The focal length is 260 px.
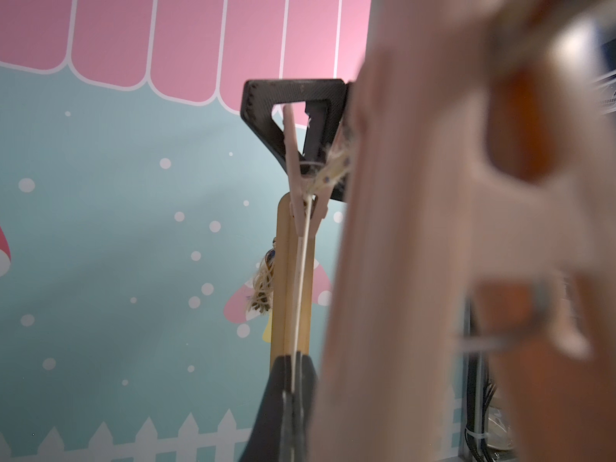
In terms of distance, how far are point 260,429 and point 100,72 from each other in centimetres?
48.8

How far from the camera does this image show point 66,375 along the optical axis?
34.7cm

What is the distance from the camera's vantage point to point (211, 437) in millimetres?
420

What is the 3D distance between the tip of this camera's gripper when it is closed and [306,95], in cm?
11.0

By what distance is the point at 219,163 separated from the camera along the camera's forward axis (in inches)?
16.24

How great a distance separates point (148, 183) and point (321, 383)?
41.3 cm

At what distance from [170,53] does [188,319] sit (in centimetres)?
39.3

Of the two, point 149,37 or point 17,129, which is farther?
point 149,37

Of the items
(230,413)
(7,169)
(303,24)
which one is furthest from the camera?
(303,24)

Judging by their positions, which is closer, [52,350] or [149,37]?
[52,350]

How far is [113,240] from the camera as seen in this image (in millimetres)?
363

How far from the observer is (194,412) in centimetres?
41.0

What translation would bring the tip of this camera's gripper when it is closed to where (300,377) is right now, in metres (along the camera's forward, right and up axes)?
(-0.016, 0.004, 0.006)

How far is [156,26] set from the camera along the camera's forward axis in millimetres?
374

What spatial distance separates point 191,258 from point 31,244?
0.689 feet

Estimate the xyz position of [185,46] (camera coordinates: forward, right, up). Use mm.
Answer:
(389, -195, 275)

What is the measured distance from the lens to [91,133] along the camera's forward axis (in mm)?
349

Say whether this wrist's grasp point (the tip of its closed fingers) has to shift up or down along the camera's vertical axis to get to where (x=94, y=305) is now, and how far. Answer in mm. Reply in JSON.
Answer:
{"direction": "down", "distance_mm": 54}

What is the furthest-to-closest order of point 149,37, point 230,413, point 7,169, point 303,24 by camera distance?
point 303,24
point 230,413
point 149,37
point 7,169

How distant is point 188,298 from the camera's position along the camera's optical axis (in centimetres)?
40.2

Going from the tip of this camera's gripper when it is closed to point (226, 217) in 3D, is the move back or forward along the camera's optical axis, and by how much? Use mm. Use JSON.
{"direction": "forward", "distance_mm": 323}

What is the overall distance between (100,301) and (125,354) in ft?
0.27

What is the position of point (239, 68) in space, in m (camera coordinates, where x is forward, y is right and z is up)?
(0.419, -0.116, 0.255)

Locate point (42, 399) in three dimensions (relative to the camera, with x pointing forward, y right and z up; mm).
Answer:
(338, -371, -220)

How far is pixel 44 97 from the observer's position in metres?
0.33

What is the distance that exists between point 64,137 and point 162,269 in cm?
22.1

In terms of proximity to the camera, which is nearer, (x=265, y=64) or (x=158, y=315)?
(x=158, y=315)
